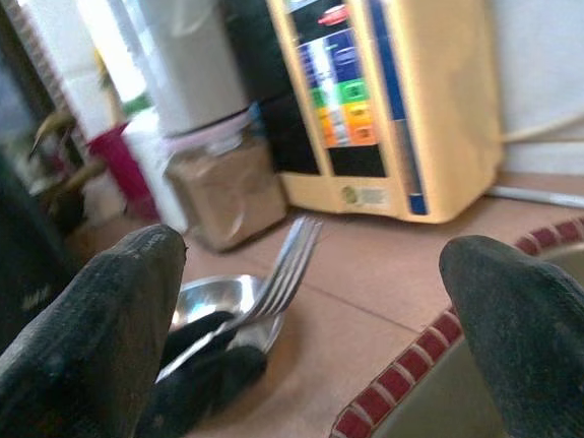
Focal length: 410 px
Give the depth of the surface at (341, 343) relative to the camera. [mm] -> That's 288 millimetres.
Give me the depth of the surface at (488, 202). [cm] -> Depth: 39.7 centimetres.
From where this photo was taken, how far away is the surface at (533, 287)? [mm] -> The camera is 69 millimetres from the surface at (533, 287).
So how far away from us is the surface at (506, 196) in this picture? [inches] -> Somewhere near 15.4 inches.
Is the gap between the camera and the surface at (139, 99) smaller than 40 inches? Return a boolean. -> True
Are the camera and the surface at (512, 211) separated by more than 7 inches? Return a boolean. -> True
